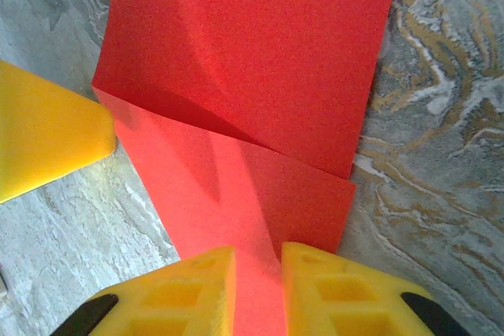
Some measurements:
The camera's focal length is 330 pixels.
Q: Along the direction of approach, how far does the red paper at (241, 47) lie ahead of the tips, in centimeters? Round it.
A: 2 centimeters in the pointing direction.
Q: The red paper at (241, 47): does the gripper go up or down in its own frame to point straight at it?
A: Go up.
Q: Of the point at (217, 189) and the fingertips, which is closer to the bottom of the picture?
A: The fingertips are closer to the bottom edge than the point at (217, 189).
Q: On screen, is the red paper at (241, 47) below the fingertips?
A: No.
